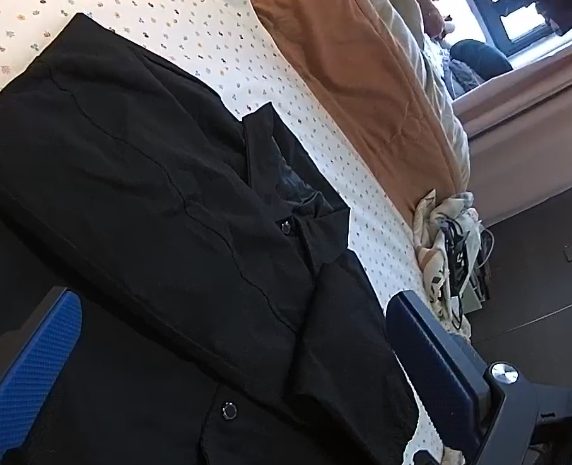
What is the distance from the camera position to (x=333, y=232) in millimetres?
443

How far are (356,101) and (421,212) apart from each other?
1.022ft

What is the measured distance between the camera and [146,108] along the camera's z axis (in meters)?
0.25

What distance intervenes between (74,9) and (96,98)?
0.11m

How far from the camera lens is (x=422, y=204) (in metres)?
0.84

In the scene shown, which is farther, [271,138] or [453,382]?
[271,138]

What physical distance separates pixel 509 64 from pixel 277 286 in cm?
188.2

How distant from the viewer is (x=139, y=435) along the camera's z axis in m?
0.18

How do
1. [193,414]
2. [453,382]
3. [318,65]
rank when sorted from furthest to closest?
[318,65] > [193,414] > [453,382]

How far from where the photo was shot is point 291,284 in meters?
0.34

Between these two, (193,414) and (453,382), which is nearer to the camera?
(453,382)

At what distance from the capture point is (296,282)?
1.146ft

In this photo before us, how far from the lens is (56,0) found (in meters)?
0.23

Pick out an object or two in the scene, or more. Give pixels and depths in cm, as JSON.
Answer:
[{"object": "black button-up shirt", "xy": [138, 197], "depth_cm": 21.5}]

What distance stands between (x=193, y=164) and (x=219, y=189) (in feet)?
0.09

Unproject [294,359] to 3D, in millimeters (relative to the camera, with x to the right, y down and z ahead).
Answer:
(9, 102, 301)

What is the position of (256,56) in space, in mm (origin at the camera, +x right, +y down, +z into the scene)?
(-36, -237, 486)

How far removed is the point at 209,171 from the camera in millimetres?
282
